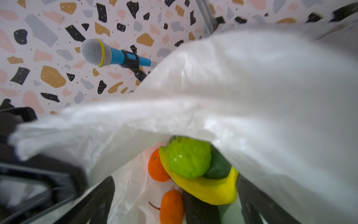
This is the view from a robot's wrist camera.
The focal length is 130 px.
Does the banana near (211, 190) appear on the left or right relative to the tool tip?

right

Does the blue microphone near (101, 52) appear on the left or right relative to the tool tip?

left

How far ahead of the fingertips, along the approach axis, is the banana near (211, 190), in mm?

54 millimeters

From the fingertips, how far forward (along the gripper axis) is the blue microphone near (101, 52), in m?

0.211 meters

